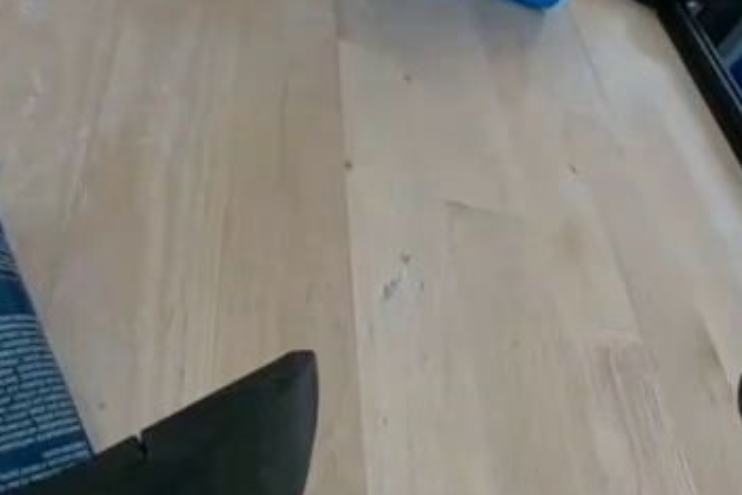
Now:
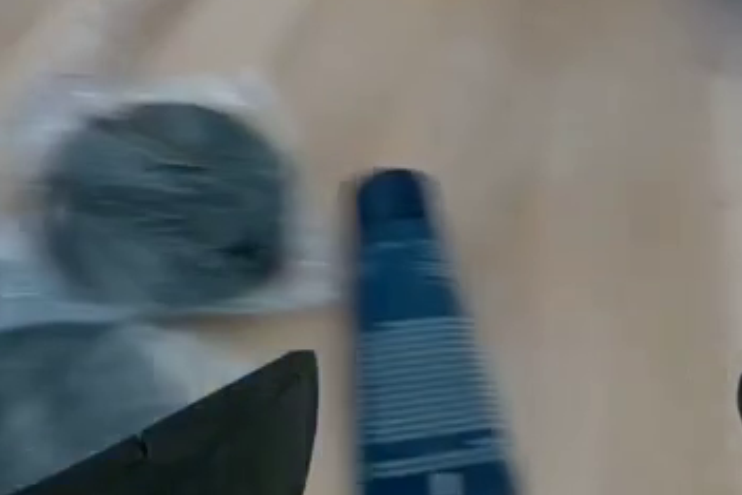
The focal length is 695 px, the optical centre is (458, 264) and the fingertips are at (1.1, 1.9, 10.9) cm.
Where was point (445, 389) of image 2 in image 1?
[5, 399]
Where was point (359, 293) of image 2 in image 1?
out of view
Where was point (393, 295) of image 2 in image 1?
out of view
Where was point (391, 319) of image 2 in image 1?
out of view
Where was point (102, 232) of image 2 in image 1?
out of view
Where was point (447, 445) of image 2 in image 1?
[10, 463]
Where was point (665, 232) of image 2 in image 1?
[286, 199]
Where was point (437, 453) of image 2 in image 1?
out of view
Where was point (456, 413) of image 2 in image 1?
[20, 425]
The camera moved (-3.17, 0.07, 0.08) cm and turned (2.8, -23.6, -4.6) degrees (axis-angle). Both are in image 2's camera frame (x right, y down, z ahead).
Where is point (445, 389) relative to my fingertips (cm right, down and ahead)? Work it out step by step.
Match in image 1: (5, 399)
Lens distortion: small
With the camera's turn undone = (5, 399) rotated by (-2.8, 23.6, 4.6) degrees = (331, 390)
Disparity in x = 331 − 445 = -114 px
Pixels from centre = 331 − 458 = -127 px
Depth = (focal length × move right − pixels from centre × move ahead) ÷ disparity = (695 × (-3.17) − (-127) × 0.08) ÷ (-114) = (-2203.15 − (-10.16)) ÷ (-114) = -2192.99 ÷ (-114) = 19.2 cm
Right of the camera = (x − centre x) × depth ÷ focal length = (445 − 458) × 19.2 ÷ 695 = -0.4 cm
Down from the camera = (y − centre y) × depth ÷ focal length = (389 − 264) × 19.2 ÷ 695 = 3.5 cm
Offset = (right, down, depth) − fingertips = (-0.4, 3.5, 19.2) − (1.1, 1.9, 10.9) = (-1.5, 1.6, 8.3) cm
Between the fingers? no
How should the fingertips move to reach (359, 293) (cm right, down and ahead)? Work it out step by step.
Match in image 1: out of view, so can't triangulate
Depth ≈ 19.7 cm
Right of the camera = (x − centre x) × depth ÷ focal length = (359 − 458) × 19.7 ÷ 695 = -2.8 cm
Down from the camera = (y − centre y) × depth ÷ focal length = (293 − 264) × 19.7 ÷ 695 = 0.8 cm
Offset = (right, down, depth) − fingertips = (-2.8, 0.8, 19.7) − (1.1, 1.9, 10.9) = (-3.9, -1.1, 8.8) cm
Between the fingers? no
